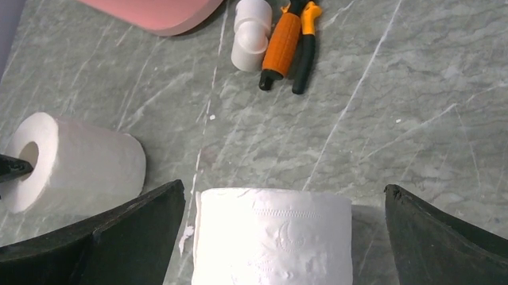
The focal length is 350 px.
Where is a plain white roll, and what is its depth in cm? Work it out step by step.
Pixel: (86, 159)
Edges: (66, 214), (83, 123)
Size in pixels = √((83 - 66)² + (214 - 123)²) = 93 px
True size ≈ 9.5 cm
Distance from the camera = focal length · true size / size in pixels = 350 · 9.5 / 93 = 35.8 cm
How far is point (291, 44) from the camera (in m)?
0.332
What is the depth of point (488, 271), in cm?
6.9
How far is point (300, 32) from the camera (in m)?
0.343
